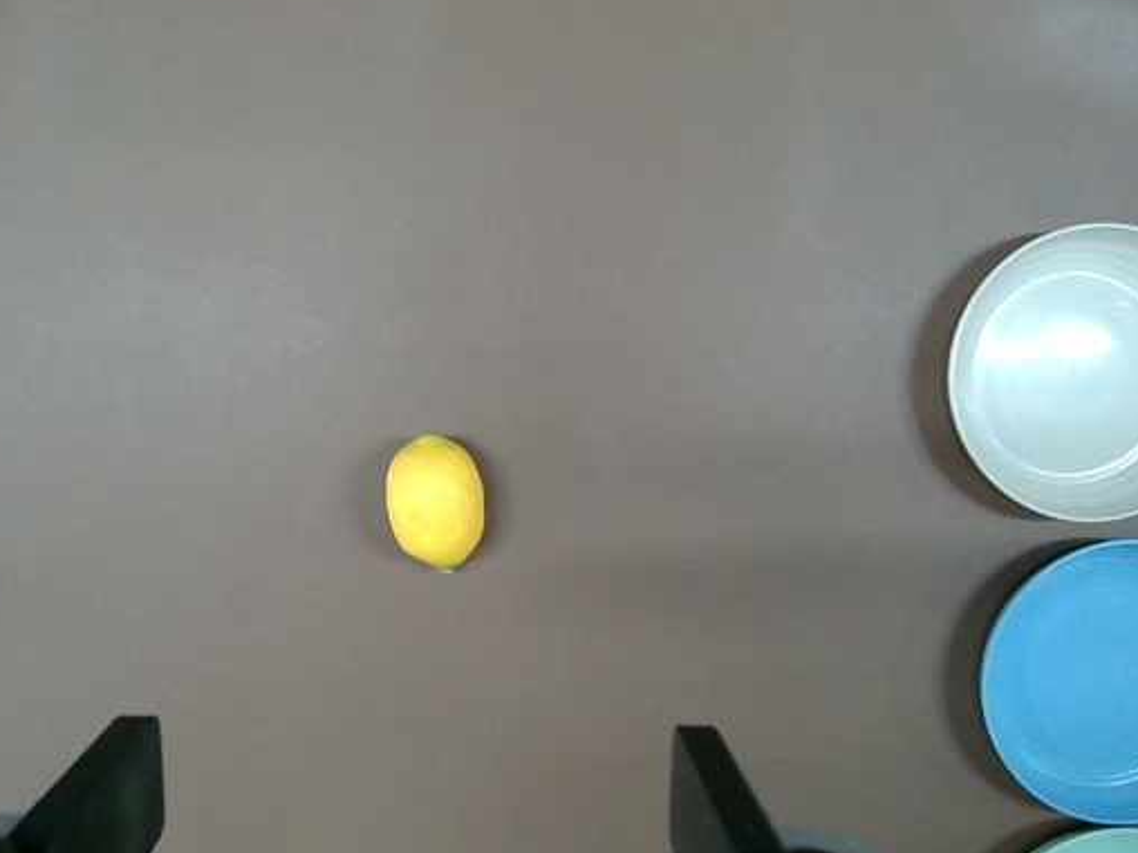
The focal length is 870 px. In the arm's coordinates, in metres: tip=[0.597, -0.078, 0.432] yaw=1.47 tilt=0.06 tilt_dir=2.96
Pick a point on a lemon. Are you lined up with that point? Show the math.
Lemon: pixel (433, 480)
Going straight down, the gripper lands at: (455, 521)
Offset right in the image ≈ -0.013 m
Offset up in the image ≈ 0.026 m
Image right, in the arm's axes = (cos(yaw), sin(yaw)) = (cos(1.47), sin(1.47)) = (0.101, 0.995)
Image up, in the arm's axes = (-sin(yaw), cos(yaw)) = (-0.995, 0.101)
Move = offset right * image right + offset up * image up = -0.013 * (0.101, 0.995) + 0.026 * (-0.995, 0.101) = (-0.027, -0.010) m
New position = tip + move = (0.597, -0.078) + (-0.027, -0.010) = (0.570, -0.088) m
Distance to move = sqrt((-0.027)^2 + (-0.010)^2) = 0.029 m
Lined up (within 0.02 m)? 0.029 >= 0.02, so no
